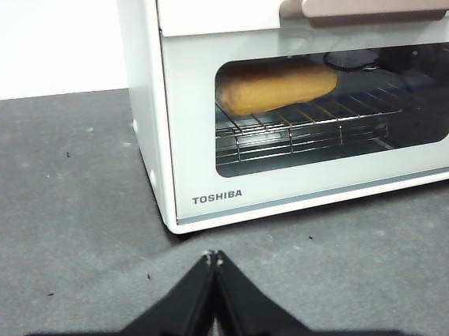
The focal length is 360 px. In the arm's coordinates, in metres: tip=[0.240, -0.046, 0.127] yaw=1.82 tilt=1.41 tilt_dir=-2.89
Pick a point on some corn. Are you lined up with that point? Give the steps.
Corn: pixel (275, 88)
Going straight down, the gripper lands: below the image
Offset right in the image ~ 0.048 m
Offset up in the image ~ 0.193 m
Image right, in the arm's axes = (cos(yaw), sin(yaw)) = (cos(1.82), sin(1.82)) = (-0.247, 0.969)
Image up, in the arm's axes = (-sin(yaw), cos(yaw)) = (-0.969, -0.247)
Move = offset right * image right + offset up * image up = 0.048 * (-0.247, 0.969) + 0.193 * (-0.969, -0.247) = (-0.199, -0.001) m
Target = tip + move = (0.240, -0.046) + (-0.199, -0.001) = (0.041, -0.047) m
Length of the move = sqrt((-0.199)**2 + (-0.001)**2) = 0.199 m
Lined up (within 0.02 m)? 0.199 >= 0.02, so no
